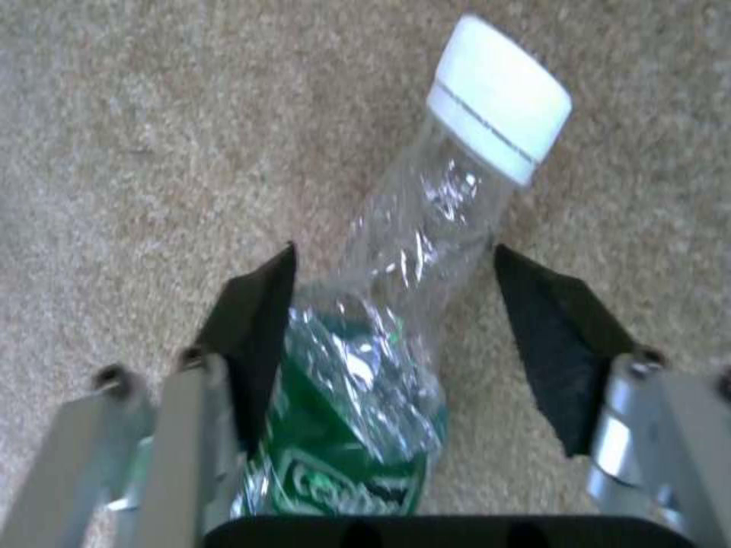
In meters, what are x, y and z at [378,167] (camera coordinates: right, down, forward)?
(0.004, -0.030, 0.139)

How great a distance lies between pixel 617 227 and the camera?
11.6 cm

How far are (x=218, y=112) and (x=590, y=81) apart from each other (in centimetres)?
13.8

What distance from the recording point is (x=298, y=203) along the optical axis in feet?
0.503

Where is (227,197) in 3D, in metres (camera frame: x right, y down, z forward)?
(-0.062, -0.026, 0.165)

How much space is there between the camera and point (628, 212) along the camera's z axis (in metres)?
0.114

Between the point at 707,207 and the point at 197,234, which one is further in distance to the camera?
the point at 197,234

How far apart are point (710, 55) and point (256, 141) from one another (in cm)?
14.9

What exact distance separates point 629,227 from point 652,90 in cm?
3.0

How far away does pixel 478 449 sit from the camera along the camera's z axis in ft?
0.497

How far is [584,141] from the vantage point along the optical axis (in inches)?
4.50

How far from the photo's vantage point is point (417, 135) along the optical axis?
127 mm

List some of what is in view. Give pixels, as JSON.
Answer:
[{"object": "crushed green-labelled bottle", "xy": [381, 380]}]

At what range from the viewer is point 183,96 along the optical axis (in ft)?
0.526

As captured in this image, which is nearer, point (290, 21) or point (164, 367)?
point (290, 21)

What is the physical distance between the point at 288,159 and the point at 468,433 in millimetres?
112

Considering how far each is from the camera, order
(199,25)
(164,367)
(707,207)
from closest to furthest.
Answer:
(707,207) < (199,25) < (164,367)

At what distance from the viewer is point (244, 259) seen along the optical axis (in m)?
0.170
